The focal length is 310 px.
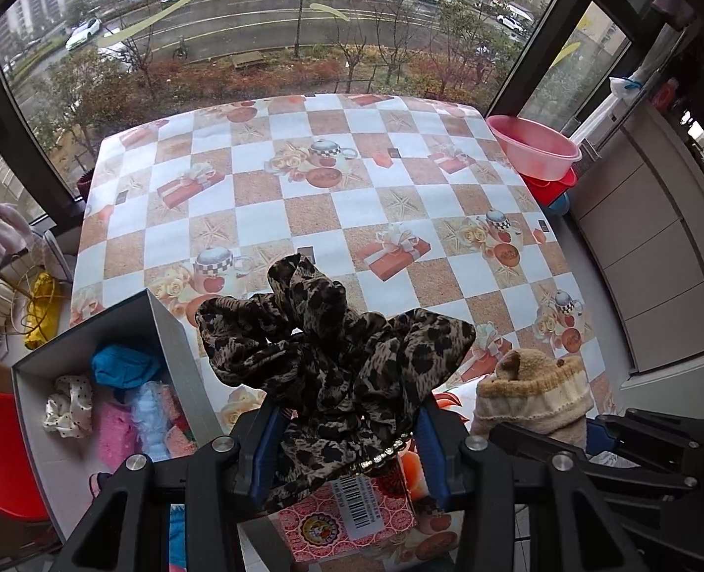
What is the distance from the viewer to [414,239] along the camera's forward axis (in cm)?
40.5

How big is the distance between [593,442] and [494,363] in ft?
0.840

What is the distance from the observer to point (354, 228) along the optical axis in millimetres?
395

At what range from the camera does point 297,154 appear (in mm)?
432

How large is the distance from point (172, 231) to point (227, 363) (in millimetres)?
343

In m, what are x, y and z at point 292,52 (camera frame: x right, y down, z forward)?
(-0.213, -0.864, 0.859)

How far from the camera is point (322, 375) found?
100mm

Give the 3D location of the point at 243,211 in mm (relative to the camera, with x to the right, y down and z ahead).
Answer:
(-142, -100, 377)

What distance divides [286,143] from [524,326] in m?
0.451

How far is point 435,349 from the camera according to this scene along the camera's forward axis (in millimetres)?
96

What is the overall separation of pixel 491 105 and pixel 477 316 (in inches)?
47.75

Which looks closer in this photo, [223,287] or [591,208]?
[223,287]

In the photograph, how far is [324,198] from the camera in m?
0.406

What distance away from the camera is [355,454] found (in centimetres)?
9.0

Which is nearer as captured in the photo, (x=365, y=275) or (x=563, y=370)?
(x=563, y=370)

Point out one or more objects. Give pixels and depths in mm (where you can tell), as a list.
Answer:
- leopard-print scrunchie (337, 347): 104 mm
- grey open box (178, 362): 229 mm
- checkered cloth (317, 209): 397 mm
- blue cloth (124, 362): 223 mm
- dotted white scrunchie (69, 407)

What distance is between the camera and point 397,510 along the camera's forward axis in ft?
0.463

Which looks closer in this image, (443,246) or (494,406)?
(494,406)
